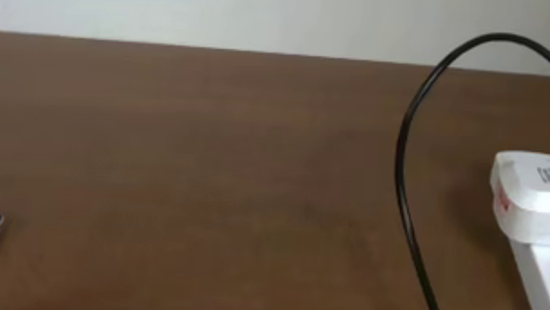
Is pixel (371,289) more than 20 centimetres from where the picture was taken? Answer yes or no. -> Yes
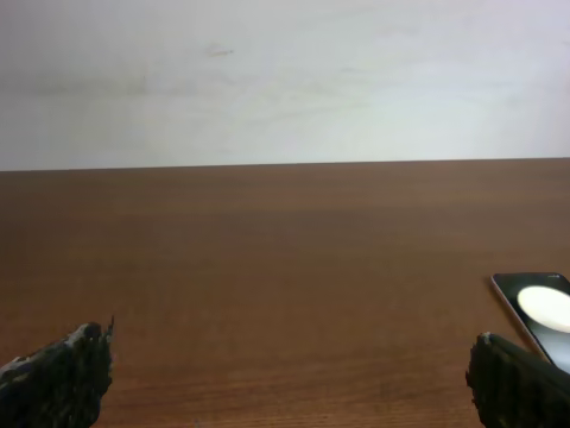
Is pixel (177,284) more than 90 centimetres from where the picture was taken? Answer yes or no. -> No
